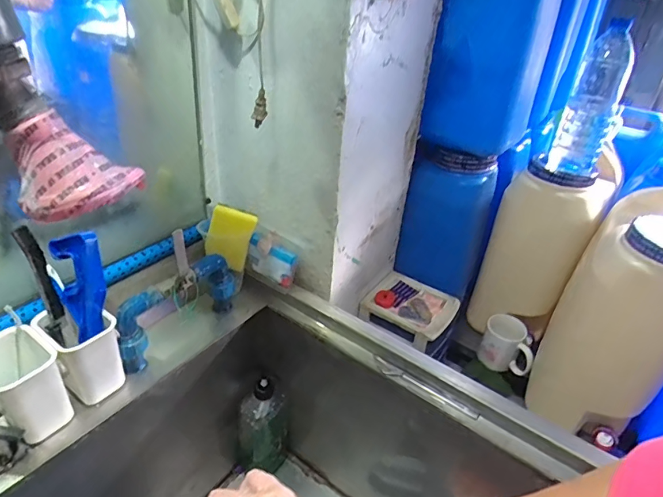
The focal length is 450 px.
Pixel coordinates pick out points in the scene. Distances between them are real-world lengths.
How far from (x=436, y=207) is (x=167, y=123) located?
0.583 metres

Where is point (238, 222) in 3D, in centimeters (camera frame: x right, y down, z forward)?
(-15.2, -4.2, 72.9)

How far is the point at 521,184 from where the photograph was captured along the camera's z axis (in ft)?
2.907

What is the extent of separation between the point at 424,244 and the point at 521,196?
23.0cm

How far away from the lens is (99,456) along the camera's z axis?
830 millimetres

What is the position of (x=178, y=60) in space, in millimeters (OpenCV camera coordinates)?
(-267, -330, 781)

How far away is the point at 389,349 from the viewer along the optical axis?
68.4cm

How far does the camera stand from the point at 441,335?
875mm

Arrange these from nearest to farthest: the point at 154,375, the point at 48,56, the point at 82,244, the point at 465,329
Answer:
1. the point at 82,244
2. the point at 154,375
3. the point at 465,329
4. the point at 48,56

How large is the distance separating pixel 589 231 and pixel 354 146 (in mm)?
588

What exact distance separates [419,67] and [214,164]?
38.7 cm

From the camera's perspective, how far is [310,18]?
0.564 meters

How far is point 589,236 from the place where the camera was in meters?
0.951

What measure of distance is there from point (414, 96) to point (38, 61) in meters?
2.120

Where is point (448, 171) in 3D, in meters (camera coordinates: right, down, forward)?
(0.236, -0.155, 0.899)

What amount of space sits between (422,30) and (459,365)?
713mm

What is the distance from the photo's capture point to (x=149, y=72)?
841mm

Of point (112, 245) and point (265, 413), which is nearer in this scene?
point (112, 245)

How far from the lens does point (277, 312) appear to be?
776mm

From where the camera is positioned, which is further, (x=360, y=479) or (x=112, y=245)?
(x=360, y=479)

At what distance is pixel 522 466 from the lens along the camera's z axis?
0.578 metres

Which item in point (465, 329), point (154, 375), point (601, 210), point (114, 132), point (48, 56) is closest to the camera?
point (154, 375)

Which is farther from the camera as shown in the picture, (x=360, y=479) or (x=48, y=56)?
(x=48, y=56)
